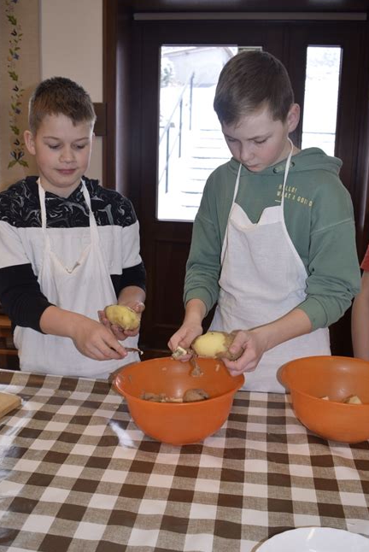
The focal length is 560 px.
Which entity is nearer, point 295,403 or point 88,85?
point 295,403

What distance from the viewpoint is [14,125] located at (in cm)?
322

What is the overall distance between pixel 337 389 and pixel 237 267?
45 cm

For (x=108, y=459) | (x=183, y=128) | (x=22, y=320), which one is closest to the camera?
(x=108, y=459)

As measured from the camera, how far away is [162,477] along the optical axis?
39.6 inches

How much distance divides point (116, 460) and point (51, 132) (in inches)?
34.7

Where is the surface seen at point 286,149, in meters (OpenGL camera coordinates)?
(0.27, 0.34, -1.48)

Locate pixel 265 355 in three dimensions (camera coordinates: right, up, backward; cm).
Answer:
(22, -22, -156)

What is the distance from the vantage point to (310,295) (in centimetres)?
134

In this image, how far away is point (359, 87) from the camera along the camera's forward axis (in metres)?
3.30

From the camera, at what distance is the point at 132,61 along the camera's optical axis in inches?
137

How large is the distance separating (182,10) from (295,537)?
10.5 ft

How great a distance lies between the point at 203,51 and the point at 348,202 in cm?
237

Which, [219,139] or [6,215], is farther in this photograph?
[219,139]

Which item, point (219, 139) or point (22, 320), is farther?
point (219, 139)

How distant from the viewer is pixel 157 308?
3.74 m

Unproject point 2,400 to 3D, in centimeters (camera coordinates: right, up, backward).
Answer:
(-40, -27, -122)

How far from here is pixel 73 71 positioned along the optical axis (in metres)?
3.14

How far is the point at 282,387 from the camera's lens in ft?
5.02

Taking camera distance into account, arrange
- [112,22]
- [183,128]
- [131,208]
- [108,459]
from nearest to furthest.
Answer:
1. [108,459]
2. [131,208]
3. [112,22]
4. [183,128]

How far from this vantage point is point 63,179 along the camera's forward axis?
1529mm

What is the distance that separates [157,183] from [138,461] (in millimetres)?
2782

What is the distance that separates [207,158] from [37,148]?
85.5 inches
